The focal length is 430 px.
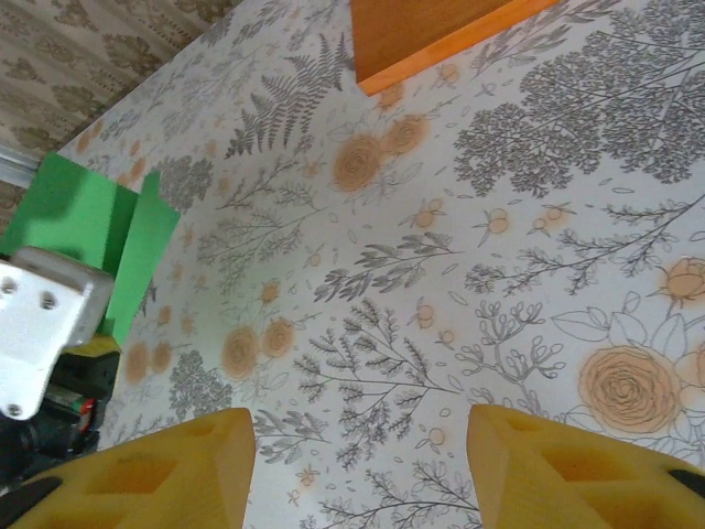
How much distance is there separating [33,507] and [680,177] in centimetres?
25.6

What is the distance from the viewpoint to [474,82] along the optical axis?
0.281m

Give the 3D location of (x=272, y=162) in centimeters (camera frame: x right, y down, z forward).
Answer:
(-7.3, -8.9, 37.7)

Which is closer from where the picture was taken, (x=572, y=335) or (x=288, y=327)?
(x=572, y=335)

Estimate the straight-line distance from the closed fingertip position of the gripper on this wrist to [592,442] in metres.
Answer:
0.045

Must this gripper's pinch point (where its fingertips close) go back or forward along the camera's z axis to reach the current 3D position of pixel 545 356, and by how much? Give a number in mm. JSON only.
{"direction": "forward", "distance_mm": 123}

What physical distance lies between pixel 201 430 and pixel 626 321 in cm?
19.7

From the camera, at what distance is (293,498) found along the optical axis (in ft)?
0.913

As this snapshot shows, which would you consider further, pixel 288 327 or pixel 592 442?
pixel 288 327

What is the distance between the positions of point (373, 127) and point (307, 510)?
0.266m

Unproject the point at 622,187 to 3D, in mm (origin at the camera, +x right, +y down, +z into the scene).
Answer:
(135, -38, 215)

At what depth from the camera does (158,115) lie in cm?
52.6

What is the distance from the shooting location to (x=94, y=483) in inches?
2.47

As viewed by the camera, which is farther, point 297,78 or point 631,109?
point 297,78

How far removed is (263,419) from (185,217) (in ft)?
0.745

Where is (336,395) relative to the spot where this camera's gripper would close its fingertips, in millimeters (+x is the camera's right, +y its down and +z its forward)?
(-14, 49, 186)

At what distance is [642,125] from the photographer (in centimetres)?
21.7

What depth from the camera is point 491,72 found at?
275 millimetres

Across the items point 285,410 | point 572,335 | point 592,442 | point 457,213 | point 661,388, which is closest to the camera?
point 592,442

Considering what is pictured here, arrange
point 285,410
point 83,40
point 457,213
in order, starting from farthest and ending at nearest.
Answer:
point 83,40 → point 285,410 → point 457,213

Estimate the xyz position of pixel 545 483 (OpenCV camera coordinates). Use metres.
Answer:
(0.027, 0.031, 0.060)

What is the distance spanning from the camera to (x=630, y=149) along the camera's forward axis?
0.714 feet

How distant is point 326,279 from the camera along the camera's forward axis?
0.309 m

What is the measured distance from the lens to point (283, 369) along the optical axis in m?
0.311

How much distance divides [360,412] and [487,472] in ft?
0.634

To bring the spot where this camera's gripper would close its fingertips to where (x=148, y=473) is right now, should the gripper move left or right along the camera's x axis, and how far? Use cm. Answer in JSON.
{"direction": "left", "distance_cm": 3.6}

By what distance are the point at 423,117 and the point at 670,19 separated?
0.465ft
